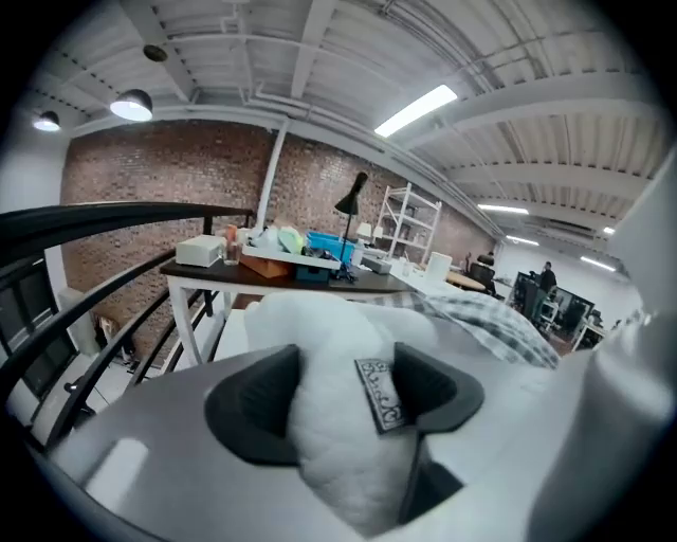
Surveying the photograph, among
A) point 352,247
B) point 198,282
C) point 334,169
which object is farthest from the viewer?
point 334,169

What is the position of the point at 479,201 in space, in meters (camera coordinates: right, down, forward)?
(3.984, -1.923, 3.641)

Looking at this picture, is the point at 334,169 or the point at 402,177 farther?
the point at 402,177

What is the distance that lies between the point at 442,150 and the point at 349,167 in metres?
1.87

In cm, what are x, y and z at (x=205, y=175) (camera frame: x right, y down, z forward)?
(-216.2, -145.9, 185.9)

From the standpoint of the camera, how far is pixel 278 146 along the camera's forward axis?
2020 mm

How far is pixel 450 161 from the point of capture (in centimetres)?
263.5

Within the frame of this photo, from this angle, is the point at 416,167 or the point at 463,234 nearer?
the point at 416,167

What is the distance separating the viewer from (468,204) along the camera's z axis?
3.52 m

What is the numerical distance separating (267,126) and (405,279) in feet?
9.79

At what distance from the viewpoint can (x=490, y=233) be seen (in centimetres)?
468.8

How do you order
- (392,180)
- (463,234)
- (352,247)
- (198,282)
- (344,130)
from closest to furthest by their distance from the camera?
(198,282), (352,247), (344,130), (392,180), (463,234)

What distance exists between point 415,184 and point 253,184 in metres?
3.26

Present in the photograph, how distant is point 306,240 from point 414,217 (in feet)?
11.24

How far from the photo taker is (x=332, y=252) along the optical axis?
99.0cm

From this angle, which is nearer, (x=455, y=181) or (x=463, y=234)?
(x=455, y=181)

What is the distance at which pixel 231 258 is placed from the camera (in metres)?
0.62

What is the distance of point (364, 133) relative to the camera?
212.4 cm

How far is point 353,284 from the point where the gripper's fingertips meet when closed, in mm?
641

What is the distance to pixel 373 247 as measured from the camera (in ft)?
9.14

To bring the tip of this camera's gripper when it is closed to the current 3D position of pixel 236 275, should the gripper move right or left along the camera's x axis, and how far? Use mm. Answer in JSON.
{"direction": "left", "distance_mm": 409}

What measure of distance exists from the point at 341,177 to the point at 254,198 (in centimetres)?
152.2

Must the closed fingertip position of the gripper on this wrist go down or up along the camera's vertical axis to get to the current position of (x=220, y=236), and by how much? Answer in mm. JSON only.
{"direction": "up", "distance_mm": 224}

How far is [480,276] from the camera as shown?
104.29 inches

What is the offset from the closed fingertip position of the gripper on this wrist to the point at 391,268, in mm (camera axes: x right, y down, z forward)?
(346, -48, 1019)

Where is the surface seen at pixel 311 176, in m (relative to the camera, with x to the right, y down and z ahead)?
(-0.529, -1.542, 2.468)

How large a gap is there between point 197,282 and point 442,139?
3.56 m
